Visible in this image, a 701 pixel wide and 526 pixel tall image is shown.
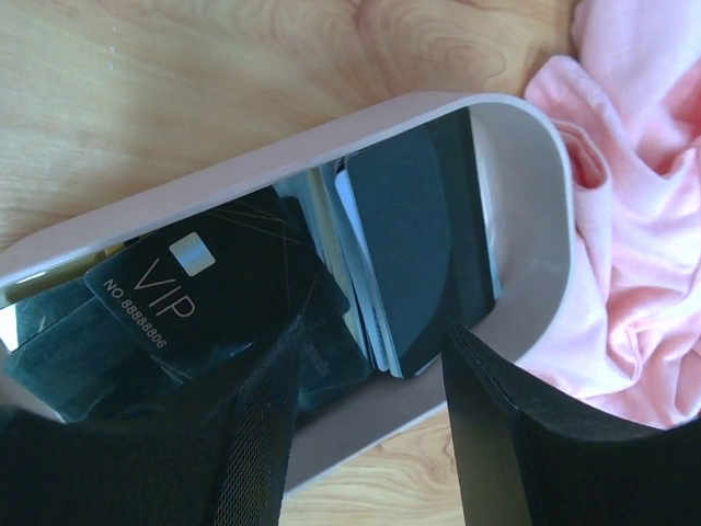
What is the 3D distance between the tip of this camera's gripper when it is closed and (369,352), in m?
0.03

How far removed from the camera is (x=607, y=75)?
0.17 metres

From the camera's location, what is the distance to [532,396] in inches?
3.34

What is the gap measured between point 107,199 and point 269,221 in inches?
1.96

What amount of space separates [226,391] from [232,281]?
58 millimetres

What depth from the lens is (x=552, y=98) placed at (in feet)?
0.58

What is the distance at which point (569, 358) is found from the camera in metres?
0.21

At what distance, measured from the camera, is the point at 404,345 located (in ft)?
0.56

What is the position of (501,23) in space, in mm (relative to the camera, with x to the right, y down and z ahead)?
(55, -88, 171)

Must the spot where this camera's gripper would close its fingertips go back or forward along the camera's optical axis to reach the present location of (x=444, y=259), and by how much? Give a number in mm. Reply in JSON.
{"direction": "forward", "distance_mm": 20}

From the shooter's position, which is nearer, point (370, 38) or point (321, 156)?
point (321, 156)

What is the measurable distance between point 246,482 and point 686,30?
19.7 cm

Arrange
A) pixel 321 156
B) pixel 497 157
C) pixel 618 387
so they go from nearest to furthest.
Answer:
pixel 321 156, pixel 497 157, pixel 618 387

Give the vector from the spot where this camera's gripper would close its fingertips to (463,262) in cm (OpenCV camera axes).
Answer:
(3.5, -2.0, 2.6)

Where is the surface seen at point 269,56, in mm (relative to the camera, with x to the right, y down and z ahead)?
(-25, -64, 148)

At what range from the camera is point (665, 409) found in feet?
0.75

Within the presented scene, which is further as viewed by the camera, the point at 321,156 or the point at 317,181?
the point at 317,181

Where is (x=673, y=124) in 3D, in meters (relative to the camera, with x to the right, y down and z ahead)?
(0.130, -0.056, 0.183)

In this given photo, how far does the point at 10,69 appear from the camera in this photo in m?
0.13

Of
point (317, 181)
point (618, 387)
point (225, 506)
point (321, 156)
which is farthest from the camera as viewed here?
point (618, 387)

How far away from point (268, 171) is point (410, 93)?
7.0cm

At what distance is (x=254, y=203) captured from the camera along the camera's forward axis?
13.9cm

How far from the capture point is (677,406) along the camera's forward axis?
0.750ft

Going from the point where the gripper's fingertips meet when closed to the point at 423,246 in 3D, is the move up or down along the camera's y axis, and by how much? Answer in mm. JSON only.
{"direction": "up", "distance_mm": 26}

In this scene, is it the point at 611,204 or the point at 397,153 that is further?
the point at 611,204

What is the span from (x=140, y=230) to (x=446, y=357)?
3.50 inches

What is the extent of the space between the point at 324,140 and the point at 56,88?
0.07 meters
